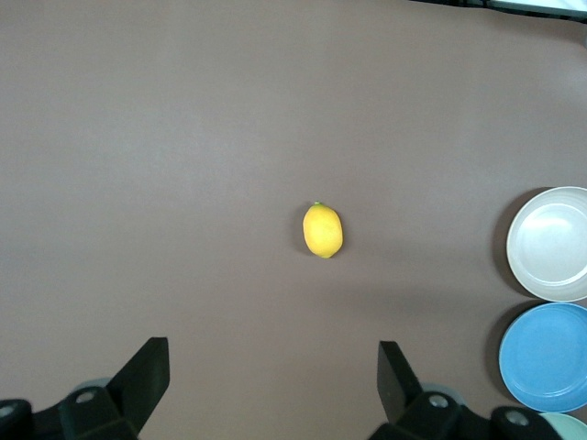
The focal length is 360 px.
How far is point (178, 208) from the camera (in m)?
0.62
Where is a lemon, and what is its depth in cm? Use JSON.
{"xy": [323, 228], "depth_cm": 56.3}
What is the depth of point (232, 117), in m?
0.61
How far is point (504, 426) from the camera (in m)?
0.09
